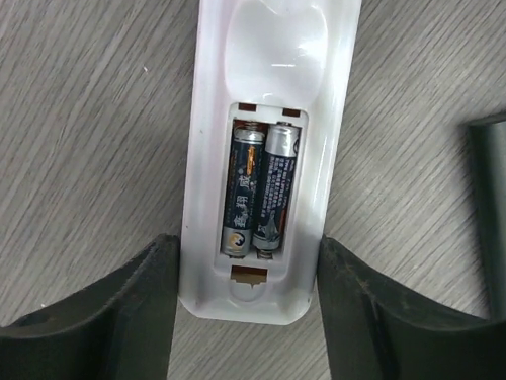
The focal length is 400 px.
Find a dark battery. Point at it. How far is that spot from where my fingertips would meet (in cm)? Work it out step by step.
Where the fingertips would meet: pixel (249, 244), depth: about 14.9 cm
Dark battery: pixel (247, 150), depth: about 12.3 cm
Forward = object depth - fingertip depth = 12.3 - 14.9 = -2.6 cm
Right of the fingertips: about 0.0 cm
Down from the fingertips: about -3.2 cm
Total distance = sqrt(forward^2 + right^2 + down^2) = sqrt((-2.6)^2 + 0.0^2 + (-3.2)^2) = 4.1 cm
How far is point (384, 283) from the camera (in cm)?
9.7
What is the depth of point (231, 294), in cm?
13.4
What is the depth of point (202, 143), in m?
0.125
